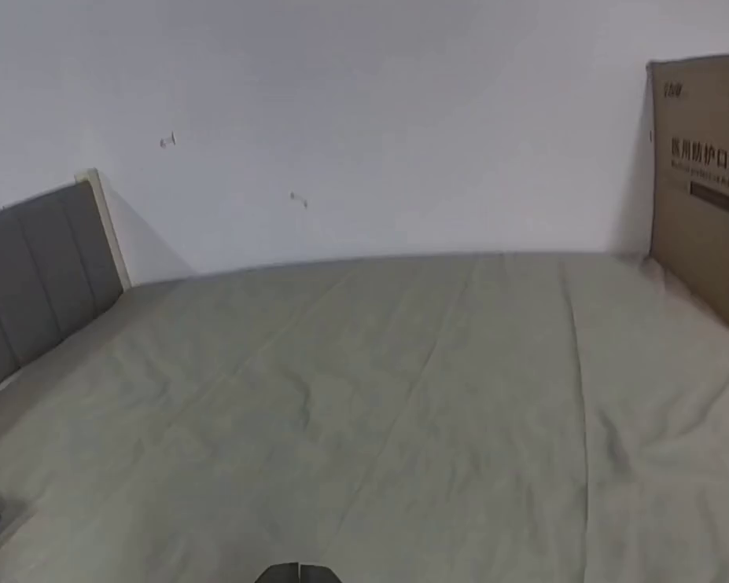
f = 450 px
* **3D dist pixel (270, 153) to the wall seen at (313, 21) (millimetres):** 352
* **pixel (533, 37) range from camera (millimetres):** 930
* **closer one (the wall seen at (313, 21), pixel (297, 326)):** pixel (297, 326)
* **pixel (641, 544) distance from viewpoint (millimetres):** 303
